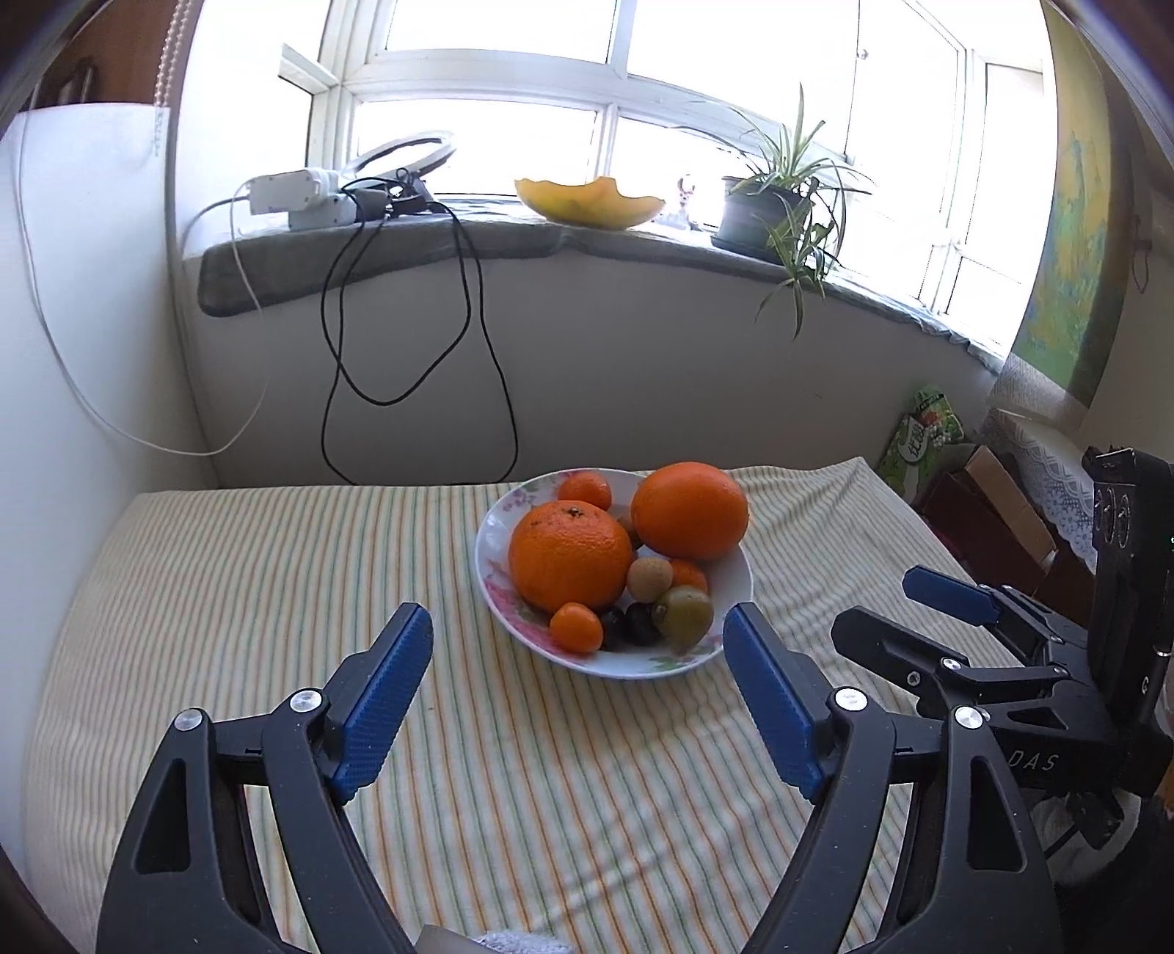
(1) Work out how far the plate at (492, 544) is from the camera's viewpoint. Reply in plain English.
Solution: Around 10.9 inches.
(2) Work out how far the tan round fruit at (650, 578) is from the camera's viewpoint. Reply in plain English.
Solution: Around 9.5 inches.
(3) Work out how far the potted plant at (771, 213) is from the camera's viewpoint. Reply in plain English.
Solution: Around 17.6 inches.
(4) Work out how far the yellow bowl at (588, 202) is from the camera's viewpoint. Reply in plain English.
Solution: Around 16.3 inches.
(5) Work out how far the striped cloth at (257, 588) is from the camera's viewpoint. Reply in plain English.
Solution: Around 9.6 inches.
